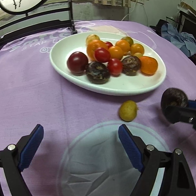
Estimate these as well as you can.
1. How far is the fruit at 174,99 from me, looking through this camera?
[A] 11.7 cm
[B] 7.9 cm
A
2. Ranking the spot at pixel 167,141 and the spot at pixel 78,185 by distance from the camera, which comes out farther?
[A] the spot at pixel 167,141
[B] the spot at pixel 78,185
A
3. Who's farther from the camera here, the spot at pixel 141,41 or the spot at pixel 40,182?
[A] the spot at pixel 40,182
[B] the spot at pixel 141,41
B
4. What's the length of the vector from the fruit at 174,99 to the spot at pixel 33,80?
[A] 48.0 cm
[B] 23.6 cm
B
5. How much more remote from the camera is the spot at pixel 33,80 than the spot at pixel 33,172?
[A] 9.2 cm
[B] 18.7 cm
A
6. Work out how far the spot at pixel 122,178 is from the camera's viewpoint.
[A] 5.9 cm
[B] 10.1 cm
B
